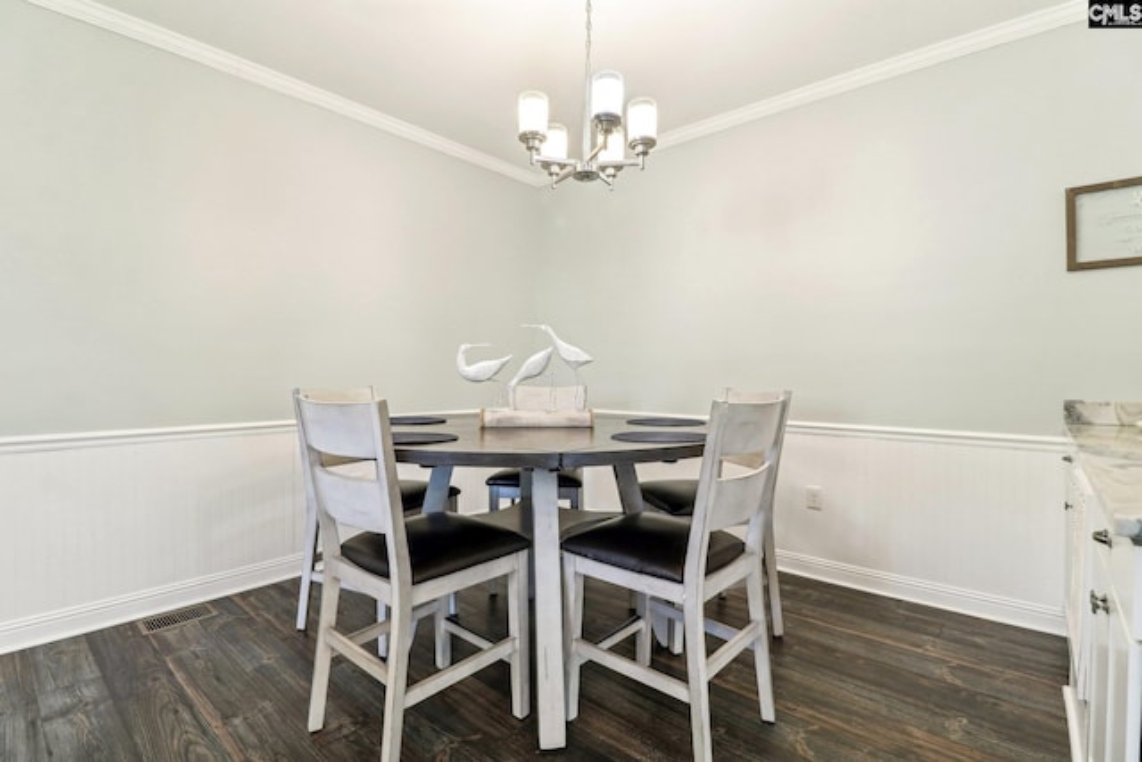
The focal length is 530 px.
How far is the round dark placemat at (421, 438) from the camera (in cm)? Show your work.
Endpoints: (392, 438), (458, 438)
Physical span ≈ 20.8 cm
Span in pixels = 458 - 392 = 66 px
Distance = focal length · physical span / span in pixels = 530 · 20.8 / 66 = 167.0 cm
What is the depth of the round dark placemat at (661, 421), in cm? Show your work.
Endpoints: (626, 421), (705, 421)
Physical span ≈ 33.6 cm
Span in pixels = 705 - 626 = 79 px
Distance = focal length · physical span / span in pixels = 530 · 33.6 / 79 = 225.4 cm
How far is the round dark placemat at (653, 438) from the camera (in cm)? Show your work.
Endpoints: (611, 437), (705, 437)
Physical span ≈ 30.0 cm
Span in pixels = 705 - 611 = 94 px
Distance = focal length · physical span / span in pixels = 530 · 30.0 / 94 = 169.1 cm
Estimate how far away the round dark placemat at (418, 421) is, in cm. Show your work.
Endpoints: (389, 421), (446, 420)
Physical span ≈ 23.5 cm
Span in pixels = √((446 - 389)² + (421 - 420)²) = 57 px
Distance = focal length · physical span / span in pixels = 530 · 23.5 / 57 = 218.5 cm
